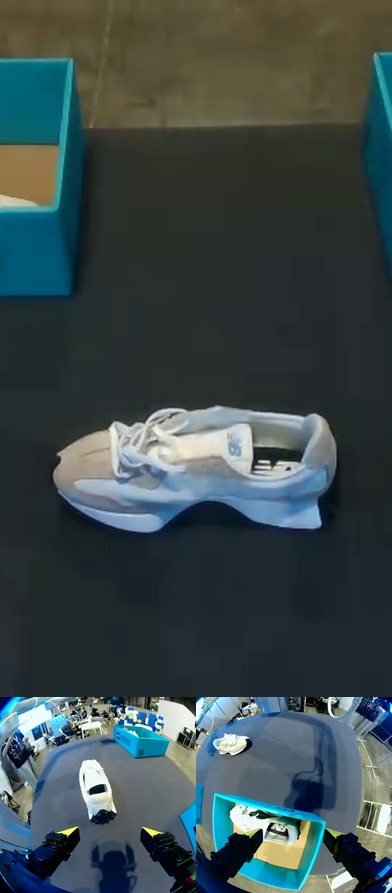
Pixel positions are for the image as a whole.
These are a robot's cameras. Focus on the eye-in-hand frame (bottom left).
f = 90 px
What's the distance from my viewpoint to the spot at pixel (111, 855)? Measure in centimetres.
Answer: 21.2 cm
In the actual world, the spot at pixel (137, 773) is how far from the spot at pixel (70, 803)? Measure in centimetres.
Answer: 34.3 cm
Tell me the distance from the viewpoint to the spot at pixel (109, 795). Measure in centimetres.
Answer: 22.1 cm
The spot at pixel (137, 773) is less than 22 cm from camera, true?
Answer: No
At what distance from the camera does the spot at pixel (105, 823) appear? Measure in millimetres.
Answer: 274 mm
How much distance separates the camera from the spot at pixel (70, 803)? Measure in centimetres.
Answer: 33.8 cm
